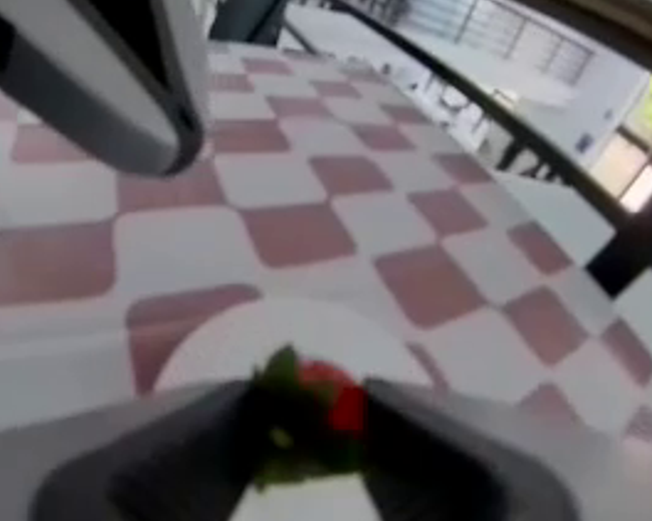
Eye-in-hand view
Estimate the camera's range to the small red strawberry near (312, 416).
11.4 centimeters
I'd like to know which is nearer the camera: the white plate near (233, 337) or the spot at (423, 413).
The spot at (423, 413)
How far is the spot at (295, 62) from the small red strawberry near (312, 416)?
56.7 centimeters
